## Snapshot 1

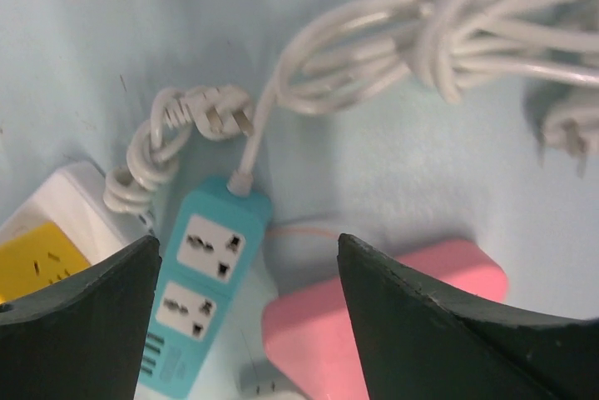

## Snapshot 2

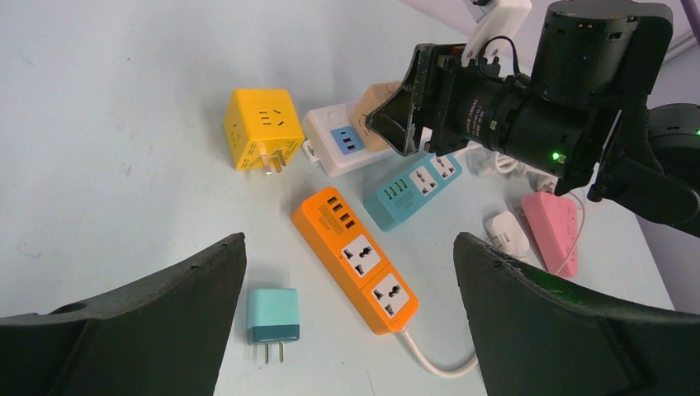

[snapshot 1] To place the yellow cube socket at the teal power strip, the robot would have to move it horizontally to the right in the image.
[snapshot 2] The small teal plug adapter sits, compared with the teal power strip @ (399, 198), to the left in the photo.
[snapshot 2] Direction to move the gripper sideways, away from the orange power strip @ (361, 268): left.
